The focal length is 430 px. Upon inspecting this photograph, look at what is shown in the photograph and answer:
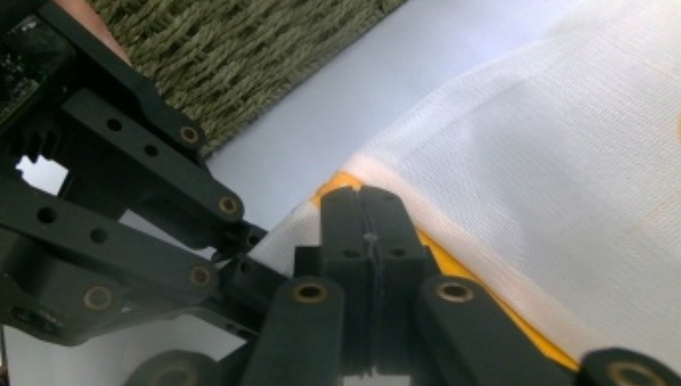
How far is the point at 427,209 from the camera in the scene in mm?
119

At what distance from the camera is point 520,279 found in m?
0.113

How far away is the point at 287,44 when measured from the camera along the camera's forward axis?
19.2 centimetres

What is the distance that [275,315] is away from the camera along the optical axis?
6.2 cm

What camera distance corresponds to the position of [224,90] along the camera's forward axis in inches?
7.52

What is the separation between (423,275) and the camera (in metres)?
0.078

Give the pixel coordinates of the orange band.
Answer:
(343, 180)

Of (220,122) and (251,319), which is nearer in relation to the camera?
(251,319)

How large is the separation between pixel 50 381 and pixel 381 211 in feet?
0.651

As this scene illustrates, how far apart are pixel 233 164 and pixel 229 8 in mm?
72

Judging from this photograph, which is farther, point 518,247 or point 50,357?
point 50,357

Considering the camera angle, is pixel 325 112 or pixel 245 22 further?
pixel 325 112

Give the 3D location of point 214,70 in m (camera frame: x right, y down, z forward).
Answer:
(-0.054, -0.052, 0.182)

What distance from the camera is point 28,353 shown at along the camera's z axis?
0.680ft

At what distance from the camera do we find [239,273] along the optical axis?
0.329ft

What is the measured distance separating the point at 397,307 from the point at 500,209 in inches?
2.05

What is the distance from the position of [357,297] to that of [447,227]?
47mm

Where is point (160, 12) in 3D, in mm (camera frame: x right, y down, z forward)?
(-67, -67, 158)
